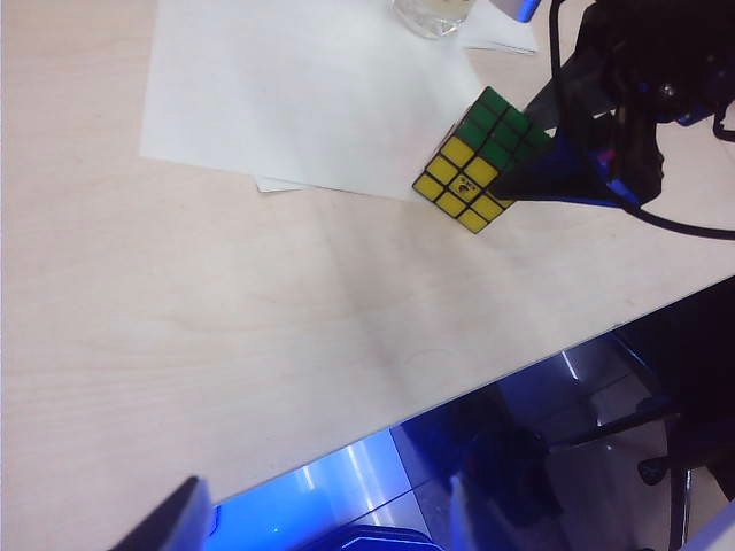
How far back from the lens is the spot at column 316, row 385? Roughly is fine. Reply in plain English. The spot at column 316, row 385 is at a depth of 28 cm.
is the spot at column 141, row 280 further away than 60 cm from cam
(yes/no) no
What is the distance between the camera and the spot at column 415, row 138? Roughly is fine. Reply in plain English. The spot at column 415, row 138 is at a depth of 38 cm.
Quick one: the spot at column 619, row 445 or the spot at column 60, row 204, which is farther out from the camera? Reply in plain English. Between the spot at column 619, row 445 and the spot at column 60, row 204, the one that lies farther from the camera is the spot at column 619, row 445.
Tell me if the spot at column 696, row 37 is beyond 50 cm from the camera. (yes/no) no
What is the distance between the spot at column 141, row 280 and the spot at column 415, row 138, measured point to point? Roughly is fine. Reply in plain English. In the real scene, the spot at column 141, row 280 and the spot at column 415, row 138 are separated by 21 cm, point to point.
